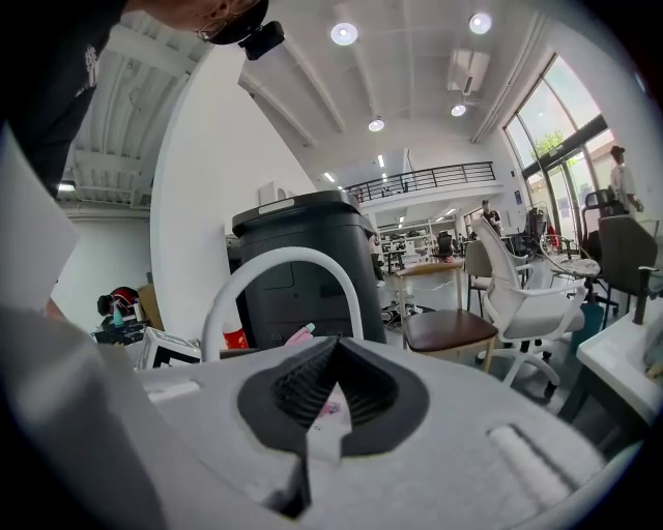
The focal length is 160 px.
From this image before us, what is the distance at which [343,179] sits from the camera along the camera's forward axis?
5848 mm

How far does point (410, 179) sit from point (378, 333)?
6098 millimetres

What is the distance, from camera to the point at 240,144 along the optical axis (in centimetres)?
153.4

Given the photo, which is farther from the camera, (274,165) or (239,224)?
(274,165)

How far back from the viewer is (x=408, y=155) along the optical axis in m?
4.587

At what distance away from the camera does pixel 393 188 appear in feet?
17.468

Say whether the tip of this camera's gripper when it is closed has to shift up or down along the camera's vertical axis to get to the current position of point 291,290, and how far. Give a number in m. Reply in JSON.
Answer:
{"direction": "down", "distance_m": 0.045}

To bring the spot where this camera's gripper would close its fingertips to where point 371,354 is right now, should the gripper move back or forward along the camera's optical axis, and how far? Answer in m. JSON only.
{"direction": "back", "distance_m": 0.027}

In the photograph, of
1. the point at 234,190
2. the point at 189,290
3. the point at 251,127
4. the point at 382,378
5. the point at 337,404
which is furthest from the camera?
the point at 251,127

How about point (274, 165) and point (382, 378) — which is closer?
point (382, 378)

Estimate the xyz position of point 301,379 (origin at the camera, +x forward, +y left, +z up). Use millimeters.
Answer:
(69, 16, -60)

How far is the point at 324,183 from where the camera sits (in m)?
5.911

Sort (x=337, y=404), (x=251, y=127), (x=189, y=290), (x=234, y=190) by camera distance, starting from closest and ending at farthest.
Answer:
(x=337, y=404) → (x=189, y=290) → (x=234, y=190) → (x=251, y=127)

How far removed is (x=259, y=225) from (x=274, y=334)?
42.7cm

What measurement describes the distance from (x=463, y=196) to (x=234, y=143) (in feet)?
20.174

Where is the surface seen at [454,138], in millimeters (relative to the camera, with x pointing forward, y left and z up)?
(3730, -4153, 4303)

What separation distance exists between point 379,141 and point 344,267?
5.956 m

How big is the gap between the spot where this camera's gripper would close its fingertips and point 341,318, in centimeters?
43.8

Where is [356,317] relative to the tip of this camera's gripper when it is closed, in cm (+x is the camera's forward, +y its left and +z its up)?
(12.9, -4.3, -3.2)

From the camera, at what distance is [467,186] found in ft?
13.151

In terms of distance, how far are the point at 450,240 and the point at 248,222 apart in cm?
512.7

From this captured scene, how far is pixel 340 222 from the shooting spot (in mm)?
531

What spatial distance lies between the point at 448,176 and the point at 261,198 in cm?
579.0

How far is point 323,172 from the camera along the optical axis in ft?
18.454

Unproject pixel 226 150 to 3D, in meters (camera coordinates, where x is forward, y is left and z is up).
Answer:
(1.341, 1.215, 1.270)

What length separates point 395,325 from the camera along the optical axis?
5.036ft

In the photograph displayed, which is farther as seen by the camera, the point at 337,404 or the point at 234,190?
the point at 234,190
